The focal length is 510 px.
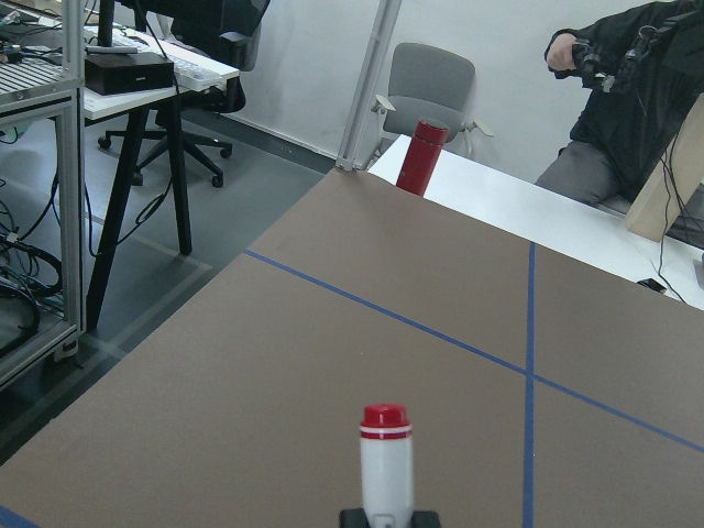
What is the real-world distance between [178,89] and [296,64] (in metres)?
1.509

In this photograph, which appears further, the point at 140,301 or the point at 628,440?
the point at 140,301

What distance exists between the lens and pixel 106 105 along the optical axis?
1.212 metres

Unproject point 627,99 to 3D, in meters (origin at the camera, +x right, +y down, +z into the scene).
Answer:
(0.872, -0.528, 1.612)

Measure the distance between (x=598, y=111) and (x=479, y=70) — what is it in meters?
1.039

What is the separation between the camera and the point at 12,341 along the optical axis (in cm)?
132.4

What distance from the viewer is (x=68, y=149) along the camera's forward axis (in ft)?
3.771

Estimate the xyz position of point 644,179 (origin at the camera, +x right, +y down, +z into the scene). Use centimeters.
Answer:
(95.8, -28.4, 167.3)

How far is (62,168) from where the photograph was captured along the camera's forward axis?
1173 mm

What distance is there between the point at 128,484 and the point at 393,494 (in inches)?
12.50

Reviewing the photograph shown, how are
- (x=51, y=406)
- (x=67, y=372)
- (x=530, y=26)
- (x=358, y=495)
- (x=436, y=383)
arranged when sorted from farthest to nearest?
(x=530, y=26) > (x=67, y=372) > (x=51, y=406) > (x=436, y=383) > (x=358, y=495)

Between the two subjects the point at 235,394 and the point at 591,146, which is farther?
the point at 591,146

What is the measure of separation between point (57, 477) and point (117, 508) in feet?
0.169

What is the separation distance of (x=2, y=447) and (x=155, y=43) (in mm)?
1183

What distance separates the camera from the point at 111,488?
1.256ft

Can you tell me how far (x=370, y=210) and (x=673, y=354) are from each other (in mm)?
523

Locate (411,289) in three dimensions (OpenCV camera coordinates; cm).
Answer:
(8.4, 3.3, 72.0)

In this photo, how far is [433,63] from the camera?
2590 millimetres

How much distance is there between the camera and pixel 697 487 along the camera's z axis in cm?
55.6

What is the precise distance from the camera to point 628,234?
145.3 cm

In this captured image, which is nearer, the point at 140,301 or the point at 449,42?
the point at 140,301

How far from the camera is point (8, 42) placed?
43.85 inches

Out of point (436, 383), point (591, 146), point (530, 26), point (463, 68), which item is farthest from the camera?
point (463, 68)
